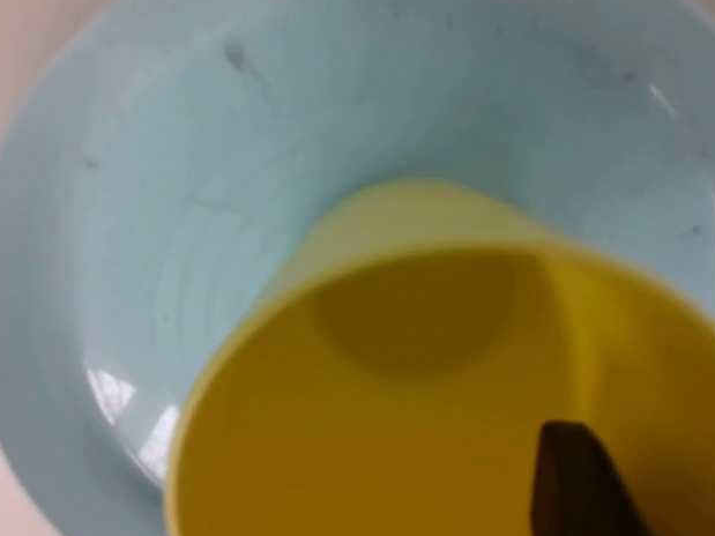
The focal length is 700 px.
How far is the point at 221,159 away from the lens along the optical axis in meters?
0.174

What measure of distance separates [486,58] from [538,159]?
1.09 inches

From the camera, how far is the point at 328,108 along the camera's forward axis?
0.169 meters

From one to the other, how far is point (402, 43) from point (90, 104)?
3.00 inches

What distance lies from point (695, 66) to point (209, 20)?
11.3 cm

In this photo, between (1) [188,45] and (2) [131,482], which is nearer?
(1) [188,45]

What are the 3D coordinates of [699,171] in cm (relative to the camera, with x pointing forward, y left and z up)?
(17.3, -8.4, 2.4)

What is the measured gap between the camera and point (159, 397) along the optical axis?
0.199 m

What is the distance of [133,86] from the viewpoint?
0.168 m

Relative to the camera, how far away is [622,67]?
0.164m

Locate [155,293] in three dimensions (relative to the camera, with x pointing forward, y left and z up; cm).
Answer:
(18.7, 5.4, -0.7)

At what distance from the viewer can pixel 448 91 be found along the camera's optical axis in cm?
16.7

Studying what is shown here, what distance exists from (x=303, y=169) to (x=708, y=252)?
10.5 centimetres

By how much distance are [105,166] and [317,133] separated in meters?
0.054

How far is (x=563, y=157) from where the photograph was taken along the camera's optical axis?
17.2cm

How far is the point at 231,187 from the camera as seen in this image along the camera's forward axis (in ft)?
0.579

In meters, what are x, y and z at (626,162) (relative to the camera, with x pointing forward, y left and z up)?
(0.173, -0.066, 0.026)

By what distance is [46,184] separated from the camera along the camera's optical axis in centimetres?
17.7

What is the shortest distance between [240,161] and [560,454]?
108 mm

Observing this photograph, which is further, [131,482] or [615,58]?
[131,482]
